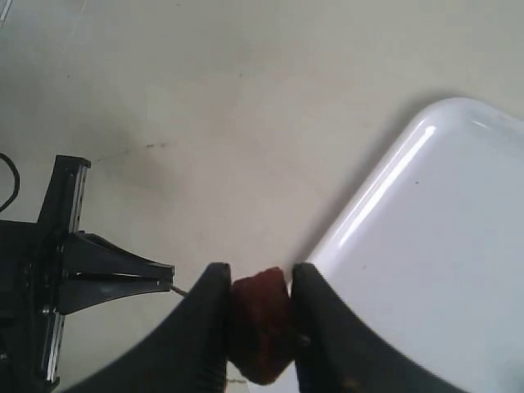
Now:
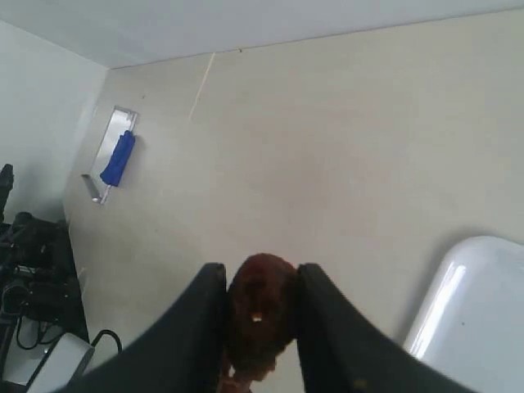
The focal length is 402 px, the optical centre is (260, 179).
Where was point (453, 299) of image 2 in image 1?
[413, 160]
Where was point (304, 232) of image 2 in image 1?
[254, 86]
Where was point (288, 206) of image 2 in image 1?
[236, 57]
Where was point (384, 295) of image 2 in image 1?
[337, 155]
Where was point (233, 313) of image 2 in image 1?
on the gripper
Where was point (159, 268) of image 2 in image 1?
[71, 119]
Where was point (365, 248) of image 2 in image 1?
[323, 107]
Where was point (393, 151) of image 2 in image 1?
out of view
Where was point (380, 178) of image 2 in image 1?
[351, 30]
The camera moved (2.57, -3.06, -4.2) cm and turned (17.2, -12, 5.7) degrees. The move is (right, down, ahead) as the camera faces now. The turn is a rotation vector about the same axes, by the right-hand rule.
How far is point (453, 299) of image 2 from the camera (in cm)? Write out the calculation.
Match in image 1: (413, 160)
Lens distortion: small
With the camera's turn undone = (413, 160) rotated by (-17.2, 12, -5.7) degrees = (529, 266)
Shift in x = 529 − 453 = 76 px
Pixels from centre = 529 − 260 = 269 px
Depth = (focal length × move right − pixels from centre × move ahead) ÷ shift = (402 × 2.57 − 269 × (-4.2)) ÷ 76 = (1033.14 − (-1129.8)) ÷ 76 = 2162.94 ÷ 76 = 28.5 cm
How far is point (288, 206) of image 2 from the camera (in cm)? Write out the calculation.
Match in image 1: (236, 57)
Lens distortion: small
With the camera's turn undone = (236, 57) rotated by (-17.2, 12, -5.7) degrees = (315, 180)
Shift in x = 315 − 288 = 27 px
Pixels from centre = 315 − 260 = 55 px
Depth = (focal length × move right − pixels from centre × move ahead) ÷ shift = (402 × 2.57 − 55 × (-4.2)) ÷ 27 = (1033.14 − (-231)) ÷ 27 = 1264.14 ÷ 27 = 46.8 cm
